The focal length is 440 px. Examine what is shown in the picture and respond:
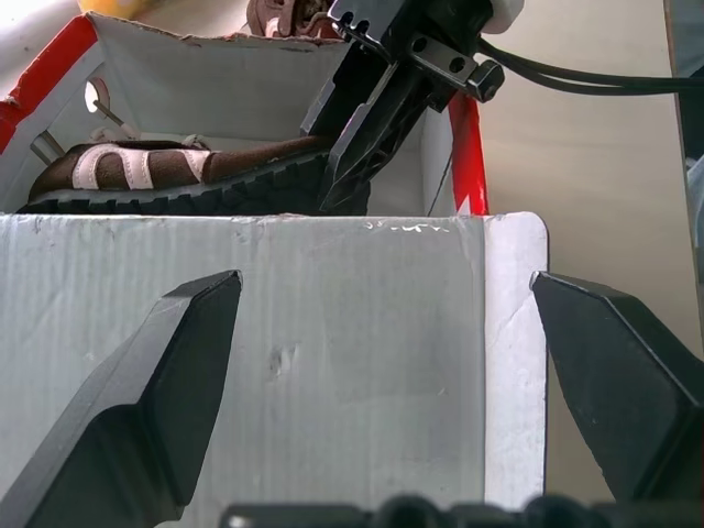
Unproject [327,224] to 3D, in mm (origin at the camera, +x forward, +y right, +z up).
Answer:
(124, -7, 12)

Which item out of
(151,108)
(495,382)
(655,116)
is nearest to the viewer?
(495,382)

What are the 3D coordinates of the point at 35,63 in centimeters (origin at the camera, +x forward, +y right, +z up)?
(18.2, -13.5, 8.7)

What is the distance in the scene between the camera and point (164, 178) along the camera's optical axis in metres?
0.17

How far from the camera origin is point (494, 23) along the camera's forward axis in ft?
0.60

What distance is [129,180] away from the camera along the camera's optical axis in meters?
0.17

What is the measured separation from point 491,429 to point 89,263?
12.2cm

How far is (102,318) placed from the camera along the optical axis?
12.3 centimetres

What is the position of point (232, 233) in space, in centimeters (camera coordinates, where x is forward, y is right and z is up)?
(12.5, -3.4, 1.0)

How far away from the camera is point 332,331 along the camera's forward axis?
12.1 cm

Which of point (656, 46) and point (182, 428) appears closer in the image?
point (182, 428)

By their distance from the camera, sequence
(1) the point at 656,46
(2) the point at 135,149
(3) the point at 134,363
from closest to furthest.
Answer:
1. (3) the point at 134,363
2. (2) the point at 135,149
3. (1) the point at 656,46

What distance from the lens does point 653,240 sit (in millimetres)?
233

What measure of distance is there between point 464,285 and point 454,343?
1.6 centimetres

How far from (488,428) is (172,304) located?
89 mm

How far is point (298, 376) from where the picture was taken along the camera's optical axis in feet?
0.40

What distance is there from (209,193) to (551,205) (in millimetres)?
189

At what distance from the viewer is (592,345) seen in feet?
0.27

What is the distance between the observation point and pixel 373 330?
0.12m

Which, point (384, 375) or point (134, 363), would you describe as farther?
point (384, 375)

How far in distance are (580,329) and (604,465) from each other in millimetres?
25

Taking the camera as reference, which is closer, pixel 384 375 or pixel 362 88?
pixel 384 375

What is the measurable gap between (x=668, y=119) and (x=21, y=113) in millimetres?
372
